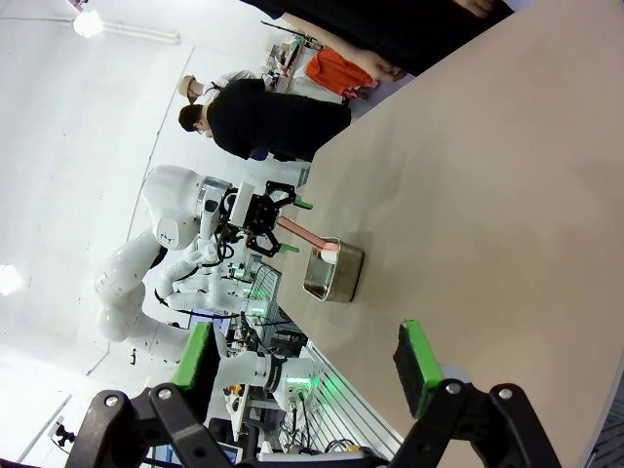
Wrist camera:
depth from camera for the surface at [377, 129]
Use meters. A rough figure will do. 0.78
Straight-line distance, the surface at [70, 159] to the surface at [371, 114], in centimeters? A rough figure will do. 439
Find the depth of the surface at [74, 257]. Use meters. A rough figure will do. 3.86
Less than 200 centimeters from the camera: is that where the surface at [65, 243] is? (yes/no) No
